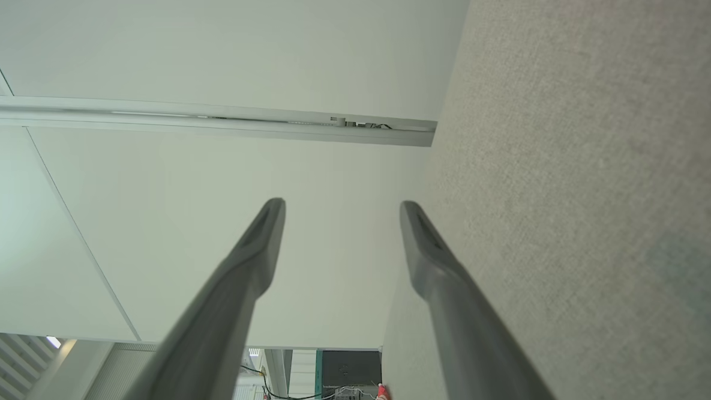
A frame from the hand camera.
What's the camera's distance to the spot at (x=38, y=278), in inches? Number only.
40.4
What distance is the spot at (x=641, y=167) from the camera at, in inches? Number only.
4.9
depth from camera for the spot at (x=656, y=75)
(in inches) Number only.
4.7
Distance to the spot at (x=533, y=0) exceeds distance to the spot at (x=212, y=327) by how much, in inches? Number only.
5.2
The spot at (x=456, y=269) or the spot at (x=672, y=185): which one is farther away from the camera?
spot at (x=672, y=185)
Measure the straight-line distance from the spot at (x=533, y=0) to the spot at (x=212, y=327). (in inches) Number only.
10.2
